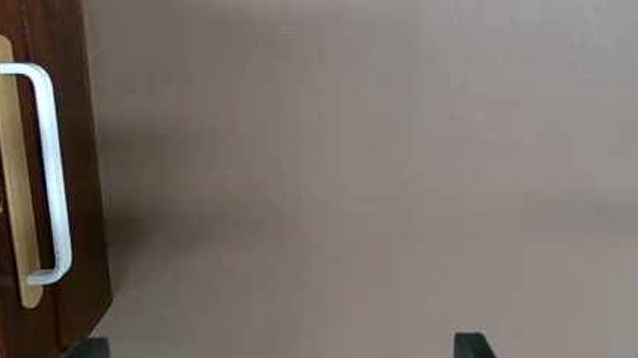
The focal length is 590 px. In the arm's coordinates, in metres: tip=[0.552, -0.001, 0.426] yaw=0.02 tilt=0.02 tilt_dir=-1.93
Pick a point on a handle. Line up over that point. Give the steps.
Handle: at (51, 175)
Going straight down, the gripper lands at: (309, 106)
Error right in the picture ≈ -0.187 m
Error up in the picture ≈ -0.027 m
Picture right, in the arm's axes = (cos(yaw), sin(yaw)) = (cos(0.02), sin(0.02)) = (1.000, 0.020)
Picture up, in the arm's axes = (-sin(yaw), cos(yaw)) = (-0.020, 1.000)
Move = error right · picture right + error up · picture up = -0.187 · (1.000, 0.020) + (-0.027) · (-0.020, 1.000) = (-0.186, -0.031) m
Target = tip + move = (0.552, -0.001) + (-0.186, -0.031) = (0.366, -0.032) m
Length of the move = √((-0.186)² + (-0.031)²) = 0.189 m
Lined up before the move (within 0.02 m)? 0.189 ≥ 0.02, so no
